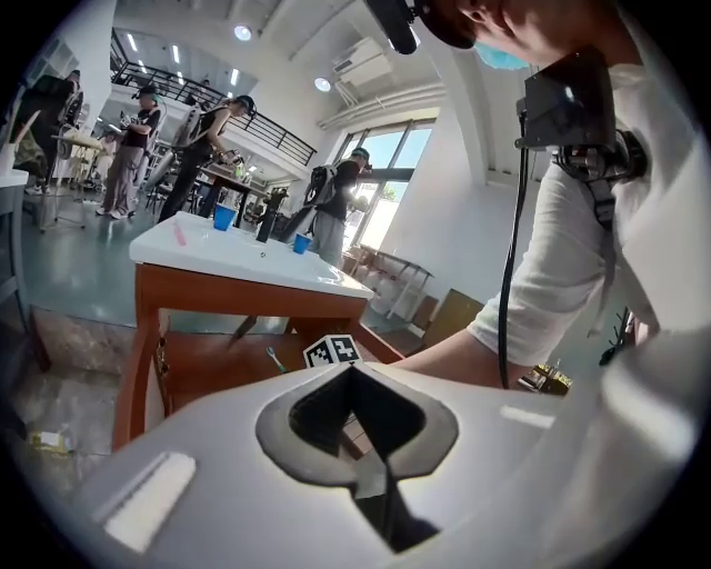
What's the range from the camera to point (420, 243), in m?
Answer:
2.532 m
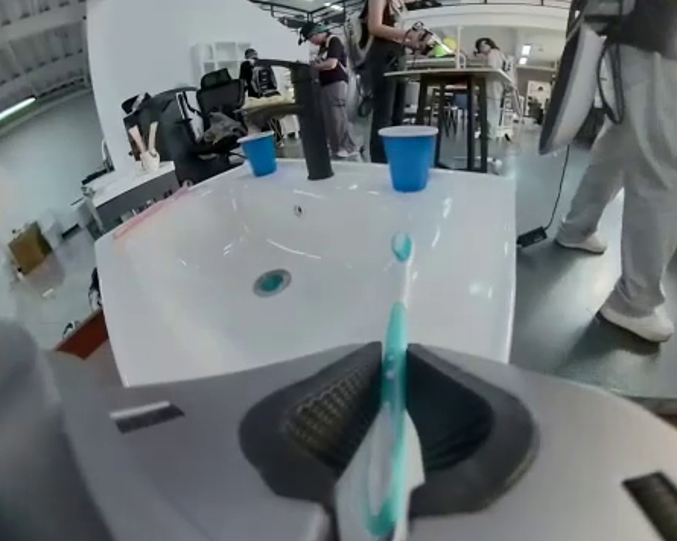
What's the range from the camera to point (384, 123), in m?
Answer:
1.361 m
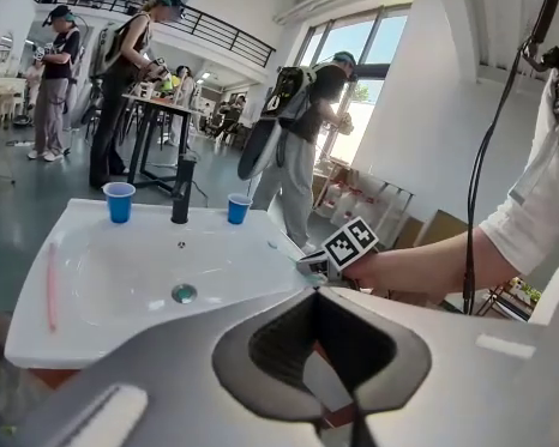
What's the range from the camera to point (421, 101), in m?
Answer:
1.543 m
